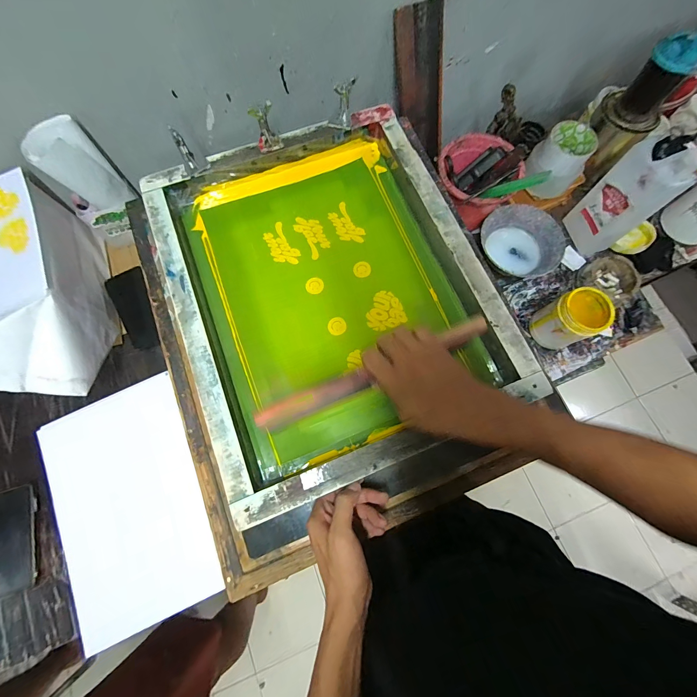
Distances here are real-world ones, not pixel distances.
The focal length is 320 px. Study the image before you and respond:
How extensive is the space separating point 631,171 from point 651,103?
0.513 ft

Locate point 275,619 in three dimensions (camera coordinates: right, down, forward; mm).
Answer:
(-266, 986, 1164)

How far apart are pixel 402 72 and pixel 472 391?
1.925 feet

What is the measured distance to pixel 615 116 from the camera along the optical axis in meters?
0.61

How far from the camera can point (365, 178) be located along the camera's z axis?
0.53m

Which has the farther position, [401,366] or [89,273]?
[89,273]

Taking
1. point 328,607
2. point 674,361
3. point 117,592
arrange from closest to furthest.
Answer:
point 328,607, point 117,592, point 674,361

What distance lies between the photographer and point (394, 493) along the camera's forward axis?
0.41 metres

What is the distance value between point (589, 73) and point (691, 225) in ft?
1.58

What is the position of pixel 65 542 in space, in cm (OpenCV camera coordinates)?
(-42.9, 29.5, 48.5)

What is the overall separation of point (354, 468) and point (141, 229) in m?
0.48

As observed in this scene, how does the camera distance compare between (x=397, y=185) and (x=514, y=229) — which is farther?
(x=514, y=229)

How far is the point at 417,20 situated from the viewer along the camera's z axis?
516 mm

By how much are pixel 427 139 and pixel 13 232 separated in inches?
29.05

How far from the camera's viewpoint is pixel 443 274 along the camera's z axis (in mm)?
480

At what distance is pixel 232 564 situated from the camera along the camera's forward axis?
396mm

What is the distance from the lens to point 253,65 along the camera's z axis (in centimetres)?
51.4

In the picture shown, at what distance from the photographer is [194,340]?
408 millimetres

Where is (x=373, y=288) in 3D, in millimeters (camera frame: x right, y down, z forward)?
(37, -90, 478)

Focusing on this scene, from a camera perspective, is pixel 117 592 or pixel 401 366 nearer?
pixel 401 366

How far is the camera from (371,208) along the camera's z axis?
0.51 metres

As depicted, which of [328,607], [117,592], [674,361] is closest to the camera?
[328,607]

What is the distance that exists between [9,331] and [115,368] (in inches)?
7.03
